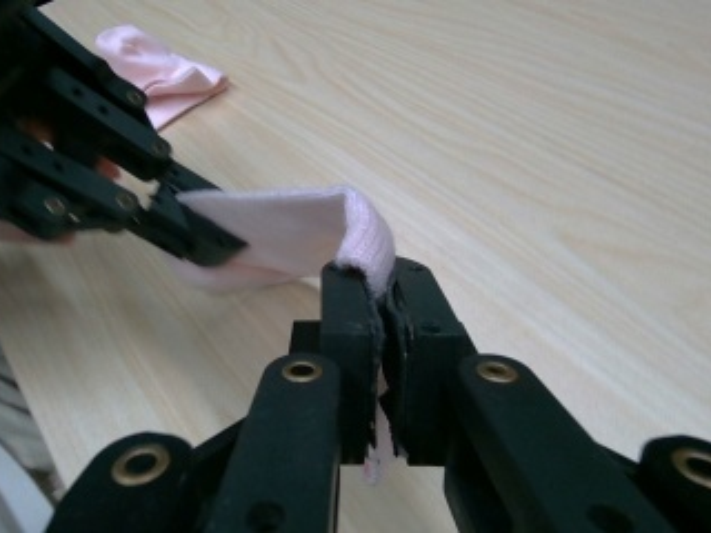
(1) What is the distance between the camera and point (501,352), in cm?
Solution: 21.2cm.
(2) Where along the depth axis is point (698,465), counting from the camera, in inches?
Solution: 2.3in.
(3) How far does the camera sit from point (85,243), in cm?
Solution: 26.1cm.
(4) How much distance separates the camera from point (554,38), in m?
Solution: 0.346m.
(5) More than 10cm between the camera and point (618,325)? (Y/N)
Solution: Y.
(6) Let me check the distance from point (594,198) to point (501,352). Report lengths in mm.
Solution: 107mm.
